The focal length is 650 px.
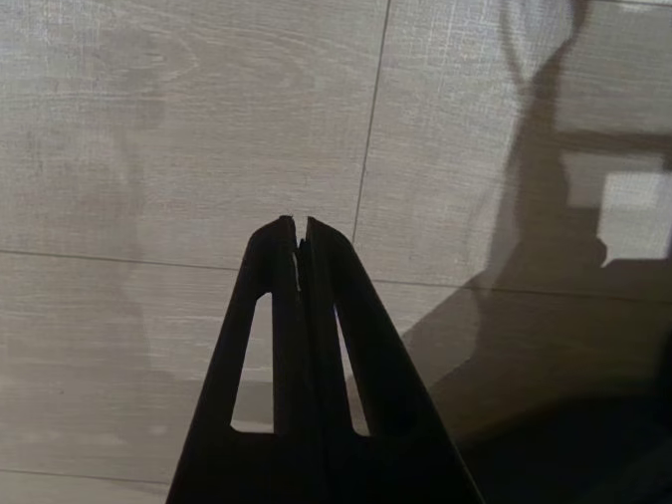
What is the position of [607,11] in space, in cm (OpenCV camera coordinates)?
(16.2, -14.6, 42.3)

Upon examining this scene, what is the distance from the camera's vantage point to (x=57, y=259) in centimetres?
43.9

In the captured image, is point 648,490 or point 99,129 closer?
point 648,490

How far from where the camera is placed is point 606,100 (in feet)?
1.457

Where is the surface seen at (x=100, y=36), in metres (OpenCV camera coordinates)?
(-0.148, -0.135, 0.389)

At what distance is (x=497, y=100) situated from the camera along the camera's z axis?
43.5cm

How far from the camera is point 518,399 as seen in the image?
52.5 centimetres

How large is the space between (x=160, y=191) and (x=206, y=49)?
98mm

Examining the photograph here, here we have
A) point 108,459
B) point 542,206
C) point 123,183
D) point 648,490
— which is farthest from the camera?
point 108,459

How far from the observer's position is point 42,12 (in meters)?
0.380

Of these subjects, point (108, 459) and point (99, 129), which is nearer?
point (99, 129)

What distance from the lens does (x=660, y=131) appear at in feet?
1.498

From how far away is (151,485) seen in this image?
1.701 feet

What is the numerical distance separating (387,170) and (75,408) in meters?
0.301

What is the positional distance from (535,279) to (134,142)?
0.975 feet

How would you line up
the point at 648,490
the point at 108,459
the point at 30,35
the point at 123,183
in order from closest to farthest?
the point at 648,490, the point at 30,35, the point at 123,183, the point at 108,459

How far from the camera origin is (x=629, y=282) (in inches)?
19.54

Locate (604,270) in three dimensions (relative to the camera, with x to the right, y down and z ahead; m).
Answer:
(0.188, 0.013, 0.491)

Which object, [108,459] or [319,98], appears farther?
[108,459]

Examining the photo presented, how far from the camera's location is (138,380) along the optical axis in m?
0.482

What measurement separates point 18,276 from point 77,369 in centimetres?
8.5

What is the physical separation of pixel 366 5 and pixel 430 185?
12.4cm

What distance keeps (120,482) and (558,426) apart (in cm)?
35.2
